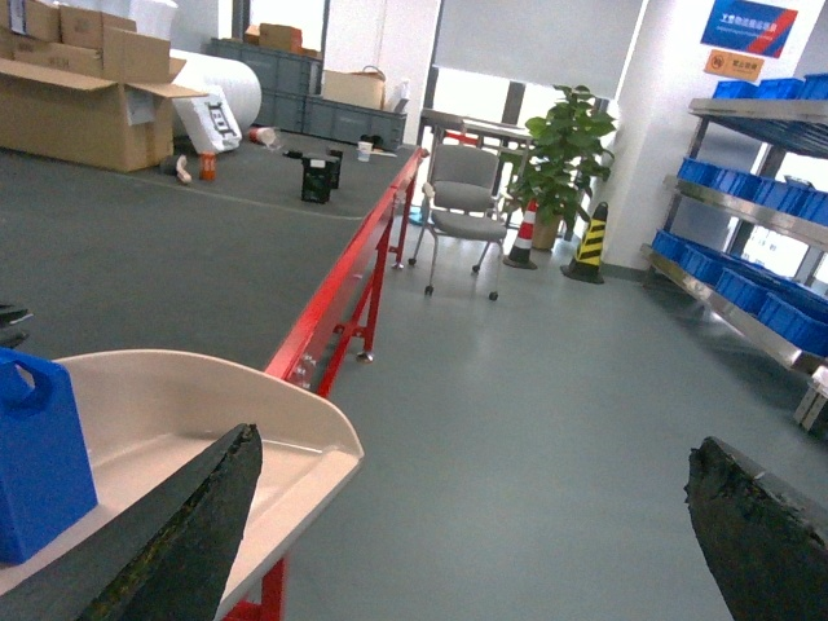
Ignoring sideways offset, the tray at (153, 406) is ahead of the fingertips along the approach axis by 18.0 cm.
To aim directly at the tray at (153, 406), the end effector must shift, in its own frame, down.
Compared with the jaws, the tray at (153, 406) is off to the left.
